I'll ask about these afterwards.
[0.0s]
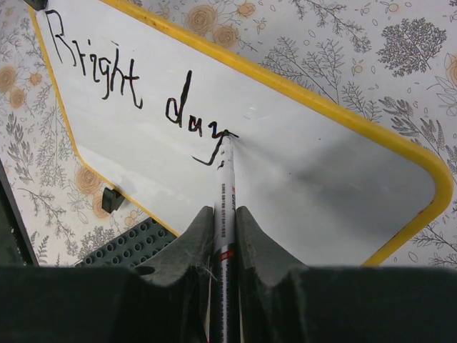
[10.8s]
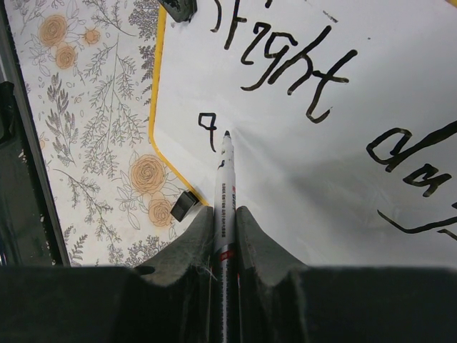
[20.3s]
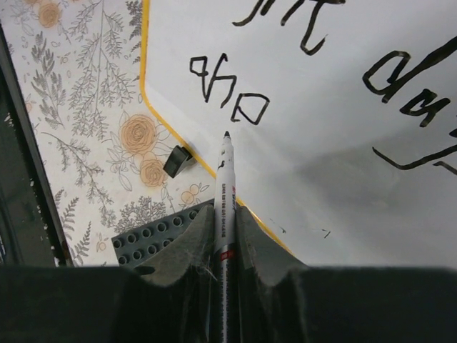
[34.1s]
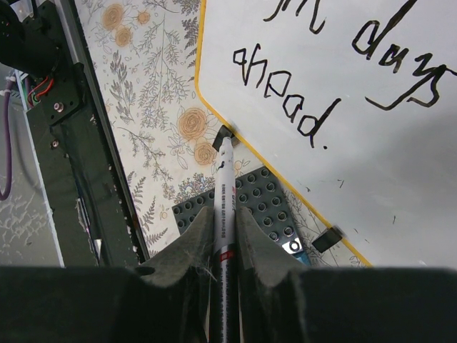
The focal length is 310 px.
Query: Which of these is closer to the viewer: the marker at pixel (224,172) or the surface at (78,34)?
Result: The marker at pixel (224,172).
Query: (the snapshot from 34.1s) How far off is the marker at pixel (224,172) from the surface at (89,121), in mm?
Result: Approximately 348 mm.
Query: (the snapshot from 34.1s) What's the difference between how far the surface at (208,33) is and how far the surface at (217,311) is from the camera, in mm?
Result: Approximately 177 mm.
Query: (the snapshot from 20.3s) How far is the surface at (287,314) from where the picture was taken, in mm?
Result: Approximately 40 mm.
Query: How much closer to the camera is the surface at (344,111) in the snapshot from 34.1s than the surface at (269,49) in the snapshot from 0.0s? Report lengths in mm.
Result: 134 mm.
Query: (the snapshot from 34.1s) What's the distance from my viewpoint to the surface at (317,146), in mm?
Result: Approximately 246 mm.
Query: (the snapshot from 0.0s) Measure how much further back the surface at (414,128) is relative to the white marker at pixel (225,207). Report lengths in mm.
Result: Approximately 160 mm.
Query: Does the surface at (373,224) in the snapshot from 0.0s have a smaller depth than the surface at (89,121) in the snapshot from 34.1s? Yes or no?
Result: Yes.
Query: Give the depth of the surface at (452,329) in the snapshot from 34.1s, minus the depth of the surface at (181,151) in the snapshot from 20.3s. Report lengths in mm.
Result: -220 mm.
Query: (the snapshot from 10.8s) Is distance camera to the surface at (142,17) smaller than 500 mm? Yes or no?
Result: Yes.
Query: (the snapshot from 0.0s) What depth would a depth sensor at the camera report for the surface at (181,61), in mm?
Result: Approximately 175 mm.
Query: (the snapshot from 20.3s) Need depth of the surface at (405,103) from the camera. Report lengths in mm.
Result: Approximately 123 mm.
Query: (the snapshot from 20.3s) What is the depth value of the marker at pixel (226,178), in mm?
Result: Approximately 150 mm.
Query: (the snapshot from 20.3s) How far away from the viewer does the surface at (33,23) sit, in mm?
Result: Approximately 338 mm.
